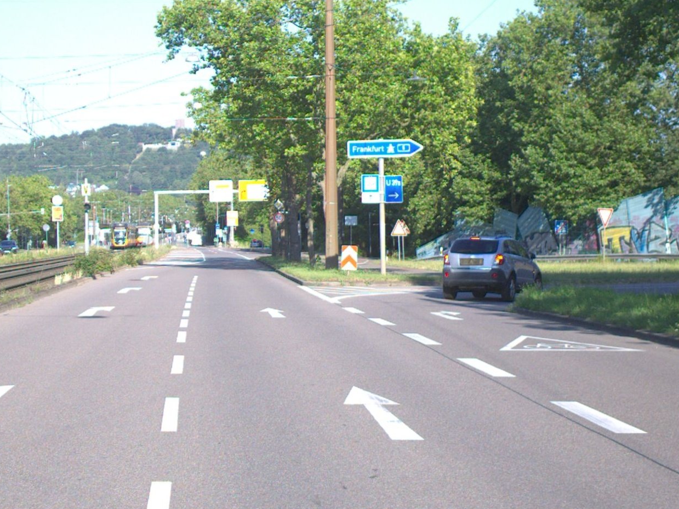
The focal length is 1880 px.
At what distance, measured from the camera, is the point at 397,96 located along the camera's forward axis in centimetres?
7465

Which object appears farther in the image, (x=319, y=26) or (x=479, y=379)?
(x=319, y=26)

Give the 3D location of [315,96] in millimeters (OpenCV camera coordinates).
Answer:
(-1004, -6570, 78563)

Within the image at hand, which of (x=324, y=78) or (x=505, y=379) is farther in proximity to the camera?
(x=324, y=78)

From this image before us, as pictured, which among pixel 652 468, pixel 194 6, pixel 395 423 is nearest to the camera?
pixel 652 468

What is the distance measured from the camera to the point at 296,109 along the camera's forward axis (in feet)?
257

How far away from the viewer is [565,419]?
16.0 m

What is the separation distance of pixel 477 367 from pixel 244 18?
57.3m

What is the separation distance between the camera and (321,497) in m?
11.1

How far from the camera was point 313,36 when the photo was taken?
74926 mm

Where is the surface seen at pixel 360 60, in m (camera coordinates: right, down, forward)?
(0.87, -7.86, 76.76)

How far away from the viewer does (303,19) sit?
259 ft

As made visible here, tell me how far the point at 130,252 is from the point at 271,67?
32.1 feet

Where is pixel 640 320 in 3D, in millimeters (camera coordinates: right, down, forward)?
(4878, 1069, 30698)

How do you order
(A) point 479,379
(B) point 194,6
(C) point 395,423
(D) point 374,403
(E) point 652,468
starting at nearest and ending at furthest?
(E) point 652,468 < (C) point 395,423 < (D) point 374,403 < (A) point 479,379 < (B) point 194,6

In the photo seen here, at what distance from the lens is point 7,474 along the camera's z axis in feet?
39.0

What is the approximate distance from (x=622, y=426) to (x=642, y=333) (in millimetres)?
14589

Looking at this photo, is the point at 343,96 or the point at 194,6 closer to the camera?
the point at 343,96

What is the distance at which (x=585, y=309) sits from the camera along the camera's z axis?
35273 mm

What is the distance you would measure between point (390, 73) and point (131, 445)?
6250 centimetres

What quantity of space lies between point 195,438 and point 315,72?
6237 cm

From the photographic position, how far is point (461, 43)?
74890 millimetres

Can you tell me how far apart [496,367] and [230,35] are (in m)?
56.7
